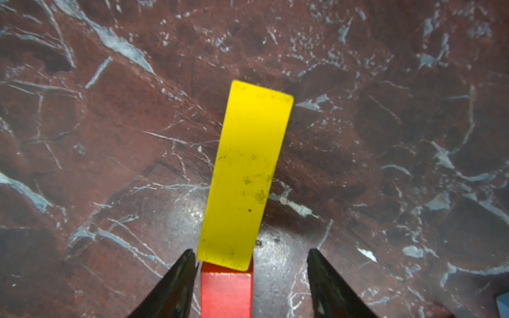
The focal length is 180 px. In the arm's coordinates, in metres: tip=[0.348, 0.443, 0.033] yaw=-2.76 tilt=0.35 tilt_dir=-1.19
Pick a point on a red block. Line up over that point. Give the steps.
Red block: at (227, 285)
Spot straight below the gripper: (251, 256)
Gap right in the picture ≈ -0.013 m
Gap up in the picture ≈ -0.017 m
Picture right, in the arm's axes = (cos(yaw), sin(yaw)) = (cos(-2.76), sin(-2.76)) = (-0.928, -0.372)
Picture up, in the arm's axes = (-sin(yaw), cos(yaw)) = (0.372, -0.928)
Move = gap right × picture right + gap up × picture up = -0.013 × (-0.928, -0.372) + (-0.017) × (0.372, -0.928) = (0.006, 0.021) m
Target = tip + move = (0.348, 0.443) + (0.006, 0.021) = (0.354, 0.464) m
Length of the move = √(0.006² + 0.021²) = 0.022 m
Already lined up (within 0.02 m)? 0.022 ≥ 0.02, so no
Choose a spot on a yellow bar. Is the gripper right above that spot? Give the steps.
Yellow bar: at (258, 107)
Spot straight below the gripper: (251, 256)
Gap right in the picture ≈ 0.003 m
Gap up in the picture ≈ 0.072 m
Picture right, in the arm's axes = (cos(yaw), sin(yaw)) = (cos(-2.76), sin(-2.76)) = (-0.928, -0.372)
Picture up, in the arm's axes = (-sin(yaw), cos(yaw)) = (0.372, -0.928)
Move = gap right × picture right + gap up × picture up = 0.003 × (-0.928, -0.372) + 0.072 × (0.372, -0.928) = (0.024, -0.068) m
Target = tip + move = (0.348, 0.443) + (0.024, -0.068) = (0.372, 0.375) m
Length of the move = √(0.024² + (-0.068)²) = 0.072 m
Lined up (within 0.02 m)? 0.072 ≥ 0.02, so no
